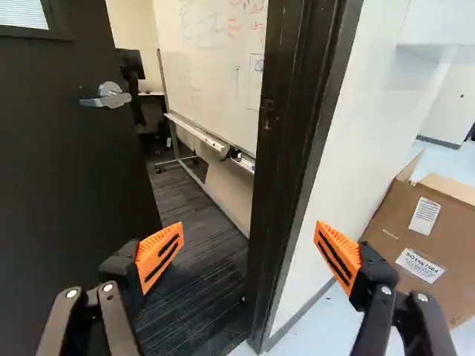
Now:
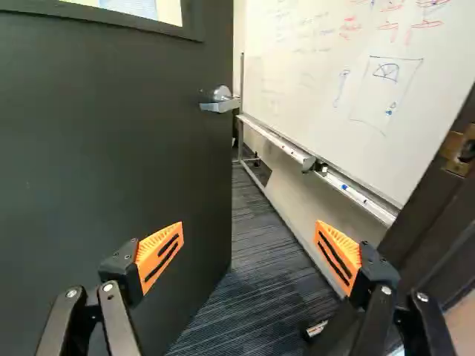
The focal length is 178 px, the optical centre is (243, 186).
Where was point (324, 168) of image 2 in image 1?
[239, 154]
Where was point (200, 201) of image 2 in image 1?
[111, 199]
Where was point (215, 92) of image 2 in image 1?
[100, 87]
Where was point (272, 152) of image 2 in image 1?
[206, 148]
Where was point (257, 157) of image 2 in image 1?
[195, 155]
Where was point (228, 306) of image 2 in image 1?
[172, 300]
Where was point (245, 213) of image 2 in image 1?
[186, 209]
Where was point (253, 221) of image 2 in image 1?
[194, 216]
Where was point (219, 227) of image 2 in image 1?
[144, 224]
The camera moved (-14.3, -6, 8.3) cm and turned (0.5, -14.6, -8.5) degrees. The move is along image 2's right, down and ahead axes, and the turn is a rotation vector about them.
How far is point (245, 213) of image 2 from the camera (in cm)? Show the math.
Same point in image 1: (186, 209)
Lens distortion: small
Without the rotation = (186, 209) rotated by (-0.5, 14.6, 8.5) degrees = (230, 204)
Disparity in x = 230 - 245 = -15 px
Pixels from centre = 230 - 243 = -13 px
Depth = (focal length * move right - pixels from centre * move ahead) / disparity = (178 * (-14.3) - (-13) * 8.3) / (-15) = (-2545.4 - (-107.9)) / (-15) = -2437.5 / (-15) = 162.5 cm
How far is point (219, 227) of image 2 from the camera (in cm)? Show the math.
Same point in image 1: (144, 224)
Lens distortion: small
Without the rotation = (144, 224) rotated by (-0.5, 14.6, 8.5) degrees = (193, 211)
Disparity in x = 193 - 219 = -26 px
Pixels from centre = 193 - 243 = -50 px
Depth = (focal length * move right - pixels from centre * move ahead) / disparity = (178 * (-14.3) - (-50) * 8.3) / (-26) = (-2545.4 - (-415)) / (-26) = -2130.4 / (-26) = 81.9 cm
